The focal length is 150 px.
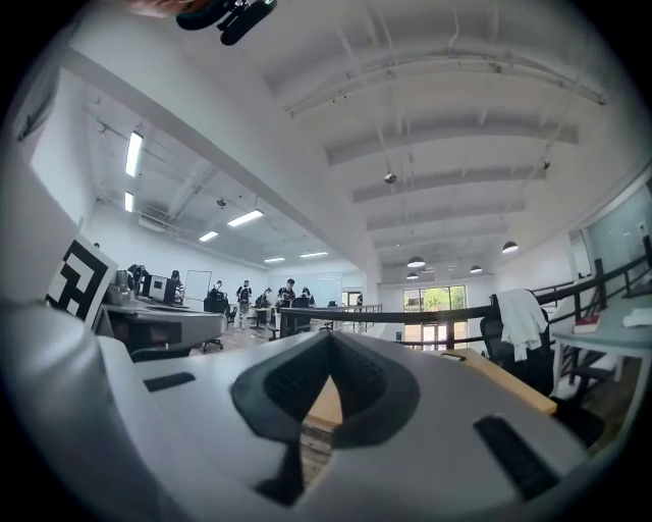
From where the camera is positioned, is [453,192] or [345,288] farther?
[345,288]

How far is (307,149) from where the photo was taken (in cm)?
204.9

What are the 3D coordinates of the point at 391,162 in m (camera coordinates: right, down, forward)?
(1.217, -1.812, 2.603)

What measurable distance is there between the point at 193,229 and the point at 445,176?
7466 mm

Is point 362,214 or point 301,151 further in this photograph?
point 362,214

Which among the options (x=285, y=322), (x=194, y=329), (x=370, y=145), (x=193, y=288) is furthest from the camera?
(x=193, y=288)

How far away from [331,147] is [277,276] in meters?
5.175

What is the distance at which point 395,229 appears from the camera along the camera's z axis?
15.503 feet

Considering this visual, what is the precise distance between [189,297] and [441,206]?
7.613 metres

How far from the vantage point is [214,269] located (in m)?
4.764

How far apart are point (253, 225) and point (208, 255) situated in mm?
2000

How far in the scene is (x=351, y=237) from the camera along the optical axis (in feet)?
11.760

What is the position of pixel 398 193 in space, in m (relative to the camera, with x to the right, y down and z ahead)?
(1.591, -1.428, 3.191)

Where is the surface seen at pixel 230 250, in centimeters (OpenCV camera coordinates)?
(-379.7, -21.1, 534.4)

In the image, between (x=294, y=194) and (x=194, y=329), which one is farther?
(x=294, y=194)

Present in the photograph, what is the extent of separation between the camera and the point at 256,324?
4.813 meters

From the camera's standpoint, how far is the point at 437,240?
4630mm

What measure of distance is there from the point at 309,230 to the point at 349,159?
146.6cm

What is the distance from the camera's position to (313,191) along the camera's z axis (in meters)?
2.178

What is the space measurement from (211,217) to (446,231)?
7.890m

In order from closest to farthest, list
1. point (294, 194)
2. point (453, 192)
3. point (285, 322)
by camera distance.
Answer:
point (285, 322), point (294, 194), point (453, 192)

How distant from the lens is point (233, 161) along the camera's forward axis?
1.085 m

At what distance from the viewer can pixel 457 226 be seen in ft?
13.623
